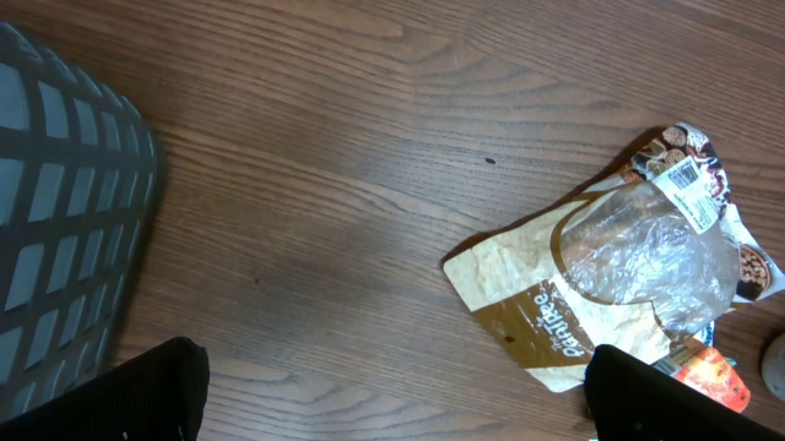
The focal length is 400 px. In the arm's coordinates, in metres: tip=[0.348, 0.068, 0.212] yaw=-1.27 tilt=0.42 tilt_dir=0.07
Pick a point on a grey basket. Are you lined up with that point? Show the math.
Grey basket: pixel (80, 152)
Spot straight below the gripper: (365, 249)
Offset right in the image ≈ -0.133 m
Offset up in the image ≈ 0.060 m
Image right, in the arm's axes = (cos(yaw), sin(yaw)) = (cos(-1.27), sin(-1.27)) = (0.296, -0.955)
Image up, in the arm's axes = (-sin(yaw), cos(yaw)) = (0.955, 0.296)
Move = offset right · image right + offset up · image up = -0.133 · (0.296, -0.955) + 0.060 · (0.955, 0.296) = (0.018, 0.145) m
Target = tip + move = (0.348, 0.068) + (0.018, 0.145) = (0.366, 0.213) m
Distance to move = √(0.018² + 0.145²) = 0.146 m
Lined up (within 0.02 m)? 0.146 ≥ 0.02, so no
